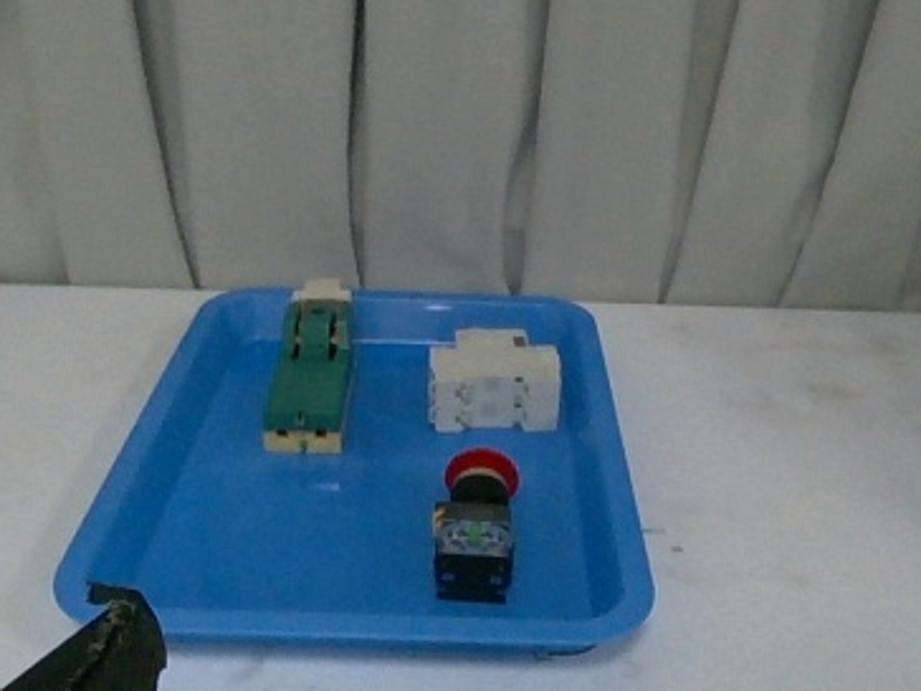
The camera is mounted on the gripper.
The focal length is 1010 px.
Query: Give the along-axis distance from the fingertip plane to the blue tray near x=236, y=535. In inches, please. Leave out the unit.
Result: 13.2
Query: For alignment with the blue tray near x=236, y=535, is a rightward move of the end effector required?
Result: no
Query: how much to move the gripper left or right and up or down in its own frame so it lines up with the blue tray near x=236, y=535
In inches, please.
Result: left by 4.8, down by 9.8
